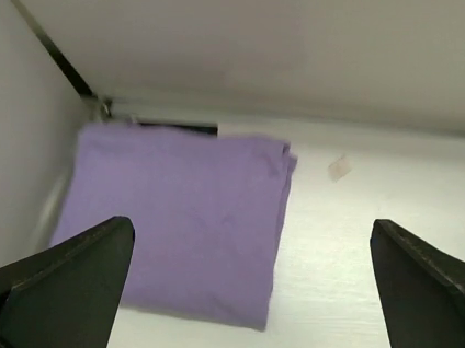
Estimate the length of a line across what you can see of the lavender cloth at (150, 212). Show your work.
Physical span ~ 25.9 cm
Endpoints: (67, 198), (278, 236)
Apparent span = sqrt((278 - 67)**2 + (236 - 198)**2) = 214 px
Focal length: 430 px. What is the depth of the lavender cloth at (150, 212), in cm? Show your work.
Depth = focal length * physical span / apparent span = 430 * 25.9 / 214 = 52.0 cm
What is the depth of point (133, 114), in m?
0.586
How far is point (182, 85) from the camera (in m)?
0.525
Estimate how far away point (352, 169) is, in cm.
53.6
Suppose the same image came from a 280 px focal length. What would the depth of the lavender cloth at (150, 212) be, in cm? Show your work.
Depth = focal length * physical span / apparent span = 280 * 25.9 / 214 = 33.9 cm
